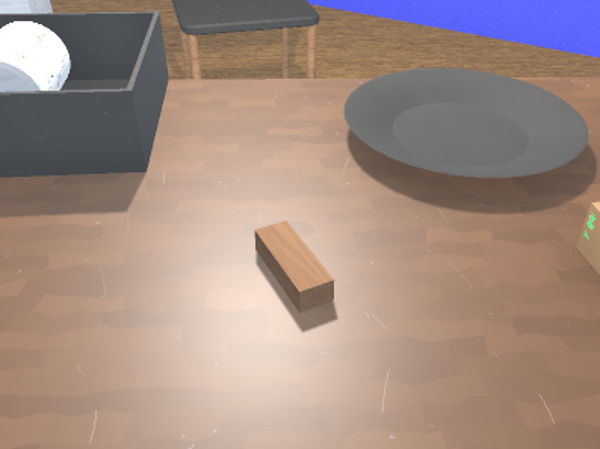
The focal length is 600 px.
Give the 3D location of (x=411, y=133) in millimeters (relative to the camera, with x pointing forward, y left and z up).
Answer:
(572, -108, 87)

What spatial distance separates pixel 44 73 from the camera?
0.562m

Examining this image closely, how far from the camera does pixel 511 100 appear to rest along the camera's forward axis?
2.016ft

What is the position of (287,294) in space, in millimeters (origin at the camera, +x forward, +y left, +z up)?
(397, 8, -46)

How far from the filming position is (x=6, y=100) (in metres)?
0.478

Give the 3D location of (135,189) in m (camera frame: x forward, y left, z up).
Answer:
(0.502, 0.136, 0.029)

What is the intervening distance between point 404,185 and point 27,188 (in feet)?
1.030

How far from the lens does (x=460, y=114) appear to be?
1.988 feet

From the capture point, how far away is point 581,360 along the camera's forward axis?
1.155ft

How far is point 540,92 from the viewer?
60.7cm

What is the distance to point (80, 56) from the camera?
658mm

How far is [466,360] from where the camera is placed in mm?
353

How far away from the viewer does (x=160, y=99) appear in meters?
0.622
